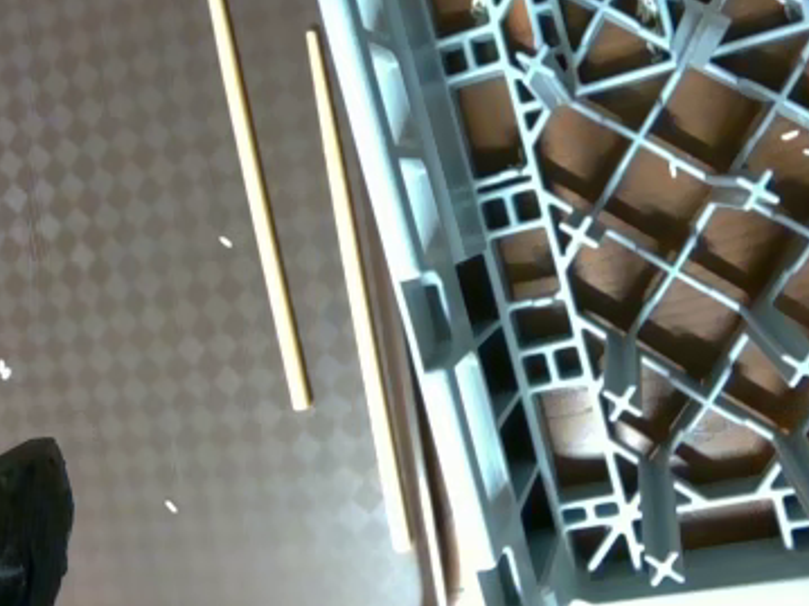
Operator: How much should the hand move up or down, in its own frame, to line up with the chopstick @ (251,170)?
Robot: Go 4.5 cm down.
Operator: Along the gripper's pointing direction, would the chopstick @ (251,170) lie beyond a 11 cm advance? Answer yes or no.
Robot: yes
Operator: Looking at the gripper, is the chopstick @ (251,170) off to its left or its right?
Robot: Left, that's it.
